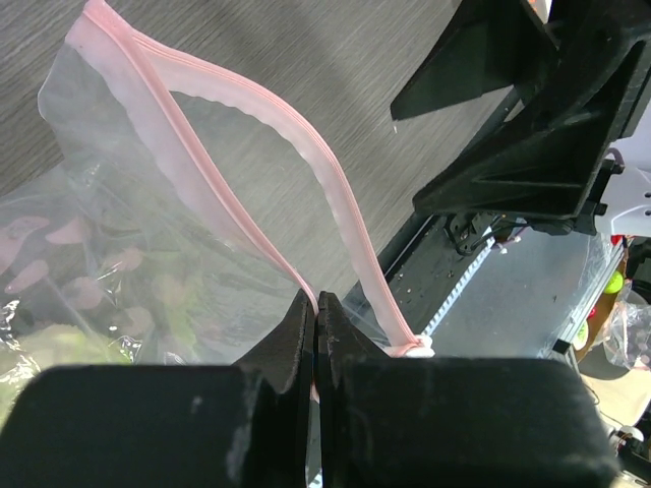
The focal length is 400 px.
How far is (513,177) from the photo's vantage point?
0.628 feet

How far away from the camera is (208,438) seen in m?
0.030

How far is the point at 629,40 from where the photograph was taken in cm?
12.5

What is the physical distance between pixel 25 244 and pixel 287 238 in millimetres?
197

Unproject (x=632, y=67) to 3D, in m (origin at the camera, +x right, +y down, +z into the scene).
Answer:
(0.103, -0.060, 0.133)

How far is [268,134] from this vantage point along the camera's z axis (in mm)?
337

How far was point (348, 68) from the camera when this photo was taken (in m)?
0.369

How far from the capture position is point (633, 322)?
4.215 feet

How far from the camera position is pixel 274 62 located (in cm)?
32.6

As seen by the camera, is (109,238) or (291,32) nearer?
(109,238)

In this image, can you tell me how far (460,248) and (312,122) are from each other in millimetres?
280

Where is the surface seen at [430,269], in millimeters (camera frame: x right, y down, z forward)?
(134, 30, 513)

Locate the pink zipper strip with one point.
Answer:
(209, 173)

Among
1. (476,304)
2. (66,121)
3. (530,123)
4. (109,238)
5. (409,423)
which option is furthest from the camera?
(476,304)

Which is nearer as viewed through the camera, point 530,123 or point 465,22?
point 530,123

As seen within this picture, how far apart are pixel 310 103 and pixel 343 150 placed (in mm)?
57

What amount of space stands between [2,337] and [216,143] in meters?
0.197

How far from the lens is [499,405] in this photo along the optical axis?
31 mm
